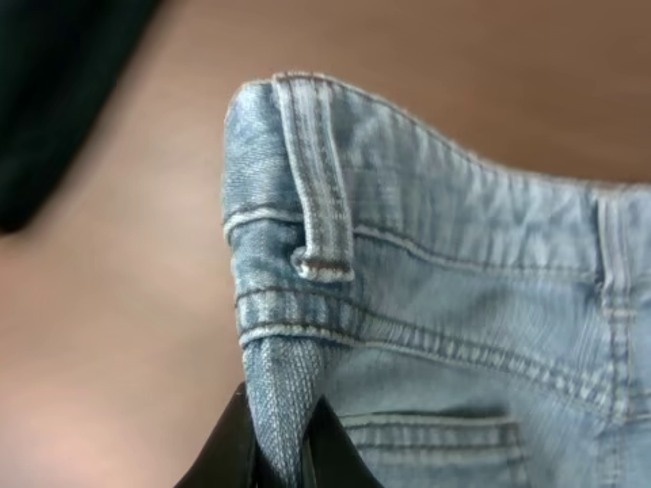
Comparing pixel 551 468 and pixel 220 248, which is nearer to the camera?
pixel 551 468

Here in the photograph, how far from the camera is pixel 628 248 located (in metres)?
0.189

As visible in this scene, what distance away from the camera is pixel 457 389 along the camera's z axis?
17.8 centimetres

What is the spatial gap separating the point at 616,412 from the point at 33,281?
0.299m

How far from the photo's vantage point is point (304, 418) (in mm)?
70

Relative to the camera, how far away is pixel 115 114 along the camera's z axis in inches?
10.15

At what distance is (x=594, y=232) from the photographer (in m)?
0.192

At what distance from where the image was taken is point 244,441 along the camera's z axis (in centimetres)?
6.6

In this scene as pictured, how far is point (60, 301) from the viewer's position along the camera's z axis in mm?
242

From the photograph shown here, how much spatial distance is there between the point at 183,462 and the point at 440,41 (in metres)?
0.253

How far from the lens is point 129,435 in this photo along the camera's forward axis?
0.730 feet

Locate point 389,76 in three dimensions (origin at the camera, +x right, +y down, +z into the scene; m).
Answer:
(0.033, -0.088, 0.234)

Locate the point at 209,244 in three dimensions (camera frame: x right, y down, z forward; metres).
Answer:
(-0.063, 0.000, 0.234)

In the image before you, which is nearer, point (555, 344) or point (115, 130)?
point (555, 344)

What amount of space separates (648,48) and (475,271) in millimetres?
141

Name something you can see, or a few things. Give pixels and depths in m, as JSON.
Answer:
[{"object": "jeans", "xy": [452, 271], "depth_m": 0.177}]

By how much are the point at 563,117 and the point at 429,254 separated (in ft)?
0.353

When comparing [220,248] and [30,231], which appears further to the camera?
[30,231]
